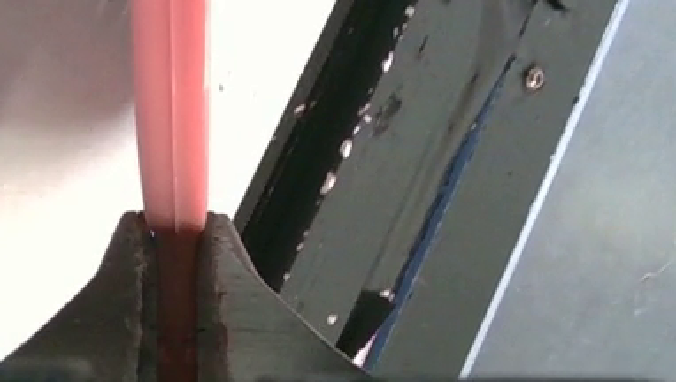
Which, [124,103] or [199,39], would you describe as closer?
[199,39]

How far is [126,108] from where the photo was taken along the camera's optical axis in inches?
7.73

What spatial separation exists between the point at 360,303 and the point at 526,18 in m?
0.13

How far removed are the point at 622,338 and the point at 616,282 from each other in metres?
0.04

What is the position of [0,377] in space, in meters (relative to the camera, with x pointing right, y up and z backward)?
(-0.016, -0.009, -0.034)

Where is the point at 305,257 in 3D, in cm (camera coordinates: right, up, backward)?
(-1.2, -2.2, -25.8)

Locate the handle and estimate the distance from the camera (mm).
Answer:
(170,29), 92 mm

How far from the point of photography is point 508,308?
360 millimetres

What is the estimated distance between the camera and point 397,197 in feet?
0.94

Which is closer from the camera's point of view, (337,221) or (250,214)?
(250,214)

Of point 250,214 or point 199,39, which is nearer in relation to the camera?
point 199,39

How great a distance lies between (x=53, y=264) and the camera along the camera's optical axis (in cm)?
19.1

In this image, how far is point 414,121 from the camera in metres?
0.28

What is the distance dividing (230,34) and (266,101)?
26mm

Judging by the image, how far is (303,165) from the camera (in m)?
0.26

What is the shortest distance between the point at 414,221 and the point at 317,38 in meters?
0.09

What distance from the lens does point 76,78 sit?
0.18 metres

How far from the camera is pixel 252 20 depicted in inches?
8.70
